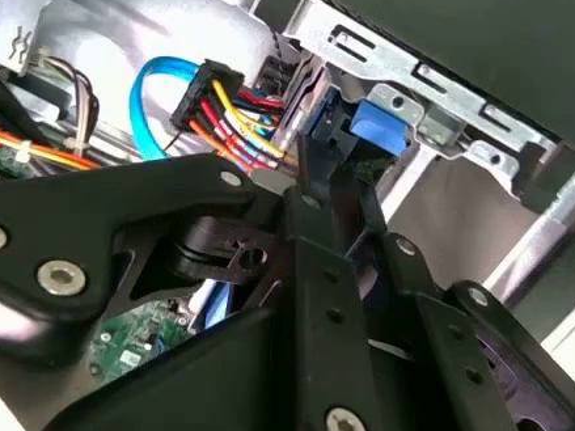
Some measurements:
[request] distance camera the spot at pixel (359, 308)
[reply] 8.8 cm from the camera.
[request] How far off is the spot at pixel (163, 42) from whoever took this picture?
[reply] About 29.9 cm.
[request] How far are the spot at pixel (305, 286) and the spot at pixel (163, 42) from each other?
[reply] roughly 25.2 cm
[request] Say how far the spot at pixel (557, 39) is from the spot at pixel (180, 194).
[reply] approx 10.2 cm
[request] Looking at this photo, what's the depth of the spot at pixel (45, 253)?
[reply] 7.1 cm from the camera.
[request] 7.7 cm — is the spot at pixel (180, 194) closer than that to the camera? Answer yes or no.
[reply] No.
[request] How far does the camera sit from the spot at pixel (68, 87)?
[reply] Looks like 30.6 cm.
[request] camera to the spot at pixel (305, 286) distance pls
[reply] Roughly 8.6 cm from the viewpoint.
